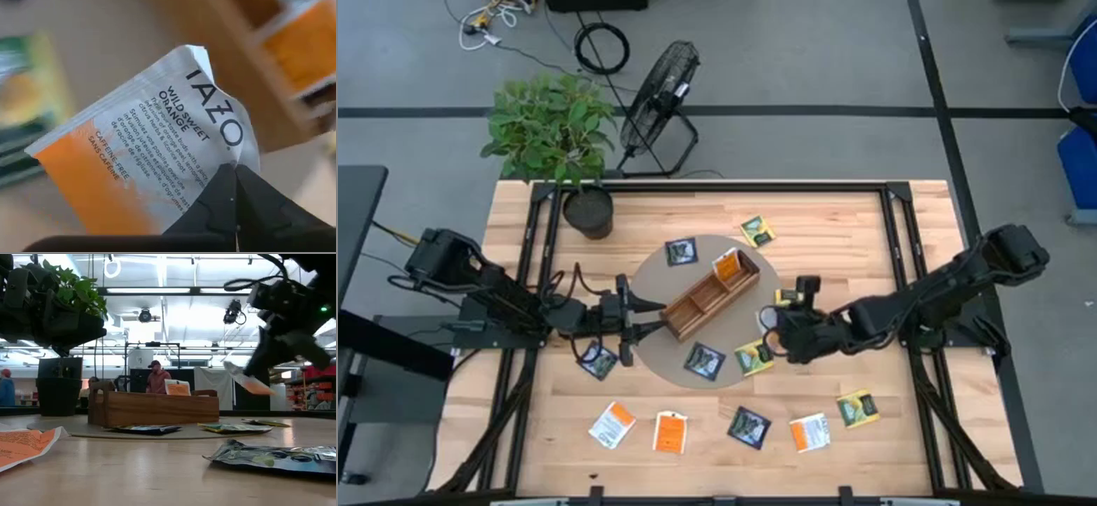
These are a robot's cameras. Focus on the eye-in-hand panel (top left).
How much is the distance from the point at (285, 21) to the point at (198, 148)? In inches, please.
I'd say 6 in.
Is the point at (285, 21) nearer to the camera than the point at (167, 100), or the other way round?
The point at (167, 100) is in front.
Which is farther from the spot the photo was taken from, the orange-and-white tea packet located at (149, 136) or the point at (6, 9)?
The point at (6, 9), by depth.
